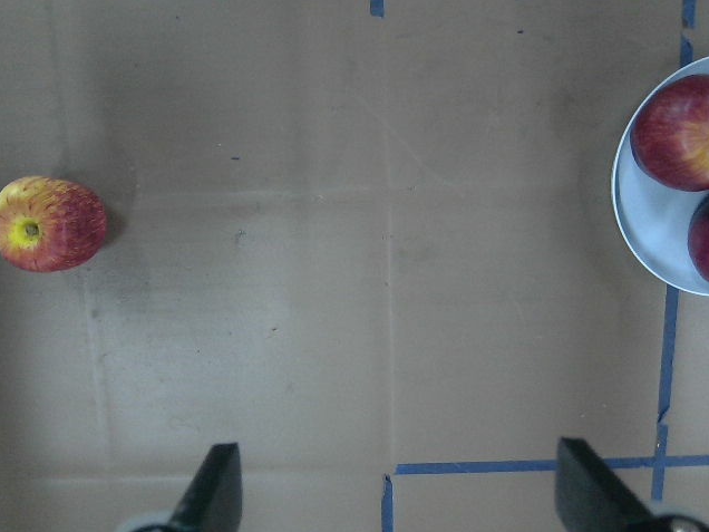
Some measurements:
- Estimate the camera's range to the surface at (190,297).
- The surface at (190,297) sits about 16.5 in away.
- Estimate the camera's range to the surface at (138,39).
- The surface at (138,39) sits about 15.3 in away.
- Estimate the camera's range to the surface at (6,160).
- The surface at (6,160) sits about 15.9 in away.
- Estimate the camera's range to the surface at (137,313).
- The surface at (137,313) sits about 16.6 in away.
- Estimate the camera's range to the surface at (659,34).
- The surface at (659,34) sits about 15.2 in away.
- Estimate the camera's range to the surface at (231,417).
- The surface at (231,417) sits about 17.2 in away.
